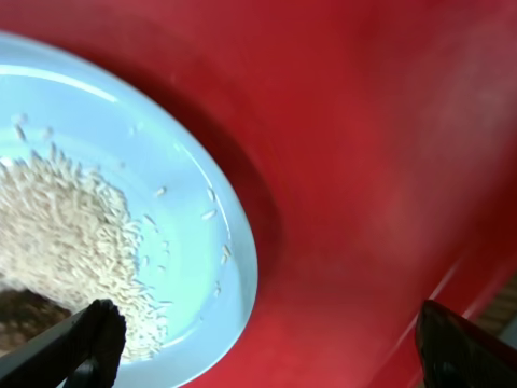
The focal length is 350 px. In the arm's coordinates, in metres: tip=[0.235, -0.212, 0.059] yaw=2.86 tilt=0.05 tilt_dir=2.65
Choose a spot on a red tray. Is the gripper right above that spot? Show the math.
Red tray: at (400, 120)
Where the gripper would land: (260, 203)
Error right in the image ≈ 0.056 m
Error up in the image ≈ 0.037 m
Image right, in the arm's axes = (cos(yaw), sin(yaw)) = (cos(2.86), sin(2.86)) = (-0.961, 0.278)
Image up, in the arm's axes = (-sin(yaw), cos(yaw)) = (-0.278, -0.961)
Move = error right × image right + error up × image up = 0.056 × (-0.961, 0.278) + 0.037 × (-0.278, -0.961) = (-0.064, -0.020) m
Goal = tip + move = (0.235, -0.212) + (-0.064, -0.020) = (0.171, -0.232) m
Distance to move = √((-0.064)² + (-0.020)²) = 0.067 m
Lined up (within 0.02 m)? 0.067 ≥ 0.02, so no
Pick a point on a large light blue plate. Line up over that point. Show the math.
Large light blue plate: at (0, 77)
Where the gripper would land: (260, 203)
Error right in the image ≈ -0.088 m
Error up in the image ≈ 0.055 m
Image right, in the arm's axes = (cos(yaw), sin(yaw)) = (cos(2.86), sin(2.86)) = (-0.961, 0.278)
Image up, in the arm's axes = (-sin(yaw), cos(yaw)) = (-0.278, -0.961)
Move = error right × image right + error up × image up = -0.088 × (-0.961, 0.278) + 0.055 × (-0.278, -0.961) = (0.069, -0.077) m
Goal = tip + move = (0.235, -0.212) + (0.069, -0.077) = (0.304, -0.289) m
Distance to move = √(0.069² + (-0.077)²) = 0.103 m
Already lined up (within 0.02 m)? 0.103 ≥ 0.02, so no
